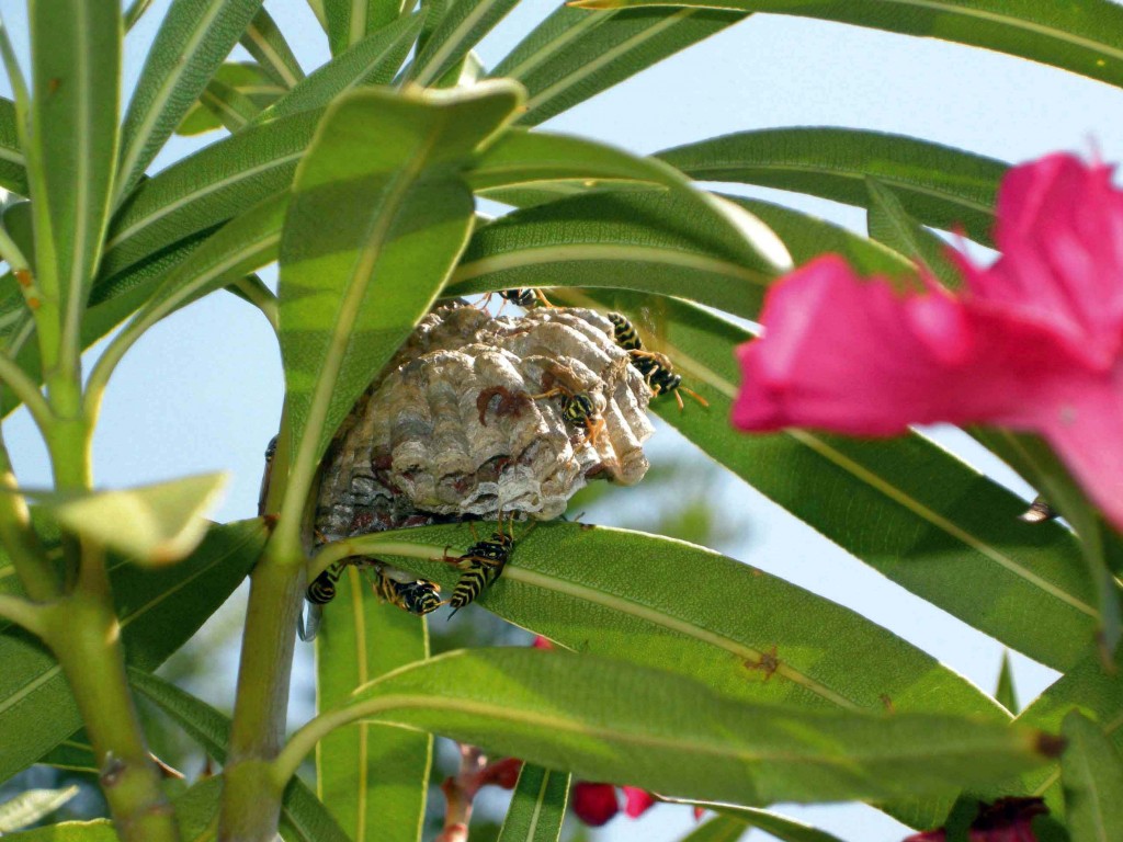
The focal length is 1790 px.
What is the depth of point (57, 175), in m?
0.391
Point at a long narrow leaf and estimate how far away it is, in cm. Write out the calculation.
Position in the image: (677, 732)
Opposite edges: (301, 732), (1042, 760)
Apparent span = √((1042 − 301)² + (760 − 732)²) = 742 px
Physical span ≈ 14.0 cm
Depth = focal length × physical span / apparent span = 1790 × 14.0 / 742 = 33.8 cm
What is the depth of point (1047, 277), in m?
0.258
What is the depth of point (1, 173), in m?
0.456
